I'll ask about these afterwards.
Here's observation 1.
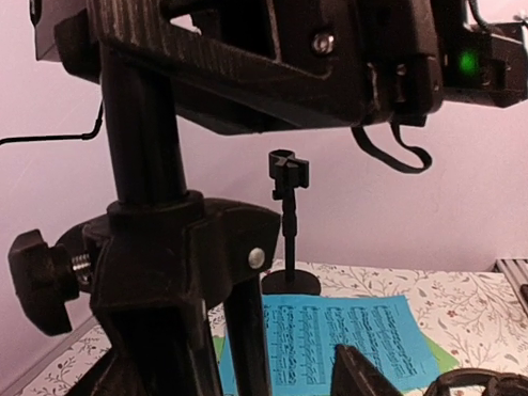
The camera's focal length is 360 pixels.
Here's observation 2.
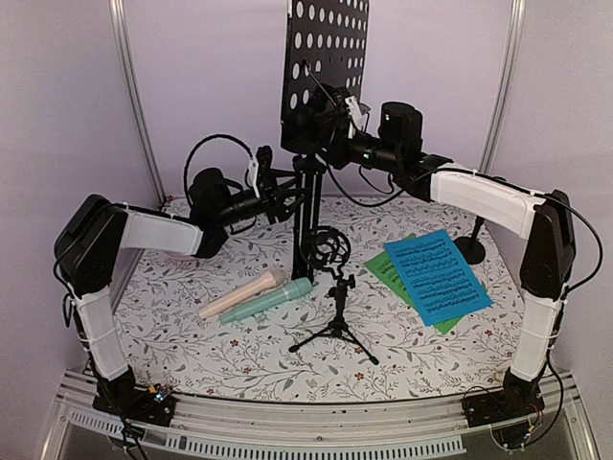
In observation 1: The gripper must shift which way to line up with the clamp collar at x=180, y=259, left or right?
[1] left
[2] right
1
